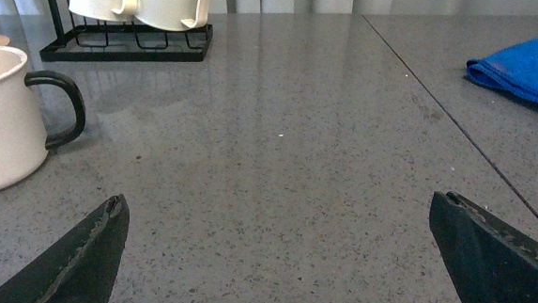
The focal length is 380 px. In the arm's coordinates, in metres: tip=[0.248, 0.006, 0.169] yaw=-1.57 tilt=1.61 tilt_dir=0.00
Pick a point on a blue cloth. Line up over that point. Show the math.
Blue cloth: at (510, 71)
Where the gripper would land: below the image
Offset right in the image ≈ 0.280 m
Offset up in the image ≈ 0.295 m
Image right, in the arm's axes = (cos(yaw), sin(yaw)) = (cos(-1.57), sin(-1.57)) = (0.001, -1.000)
Image up, in the arm's axes = (-sin(yaw), cos(yaw)) = (1.000, 0.001)
Move = offset right · image right + offset up · image up = 0.280 · (0.001, -1.000) + 0.295 · (1.000, 0.001) = (0.295, -0.280) m
Target = tip + move = (0.248, 0.006) + (0.295, -0.280) = (0.543, -0.274) m
Distance to move = √(0.295² + (-0.280)²) = 0.407 m
Lined up before the move (within 0.02 m)? 0.407 ≥ 0.02, so no
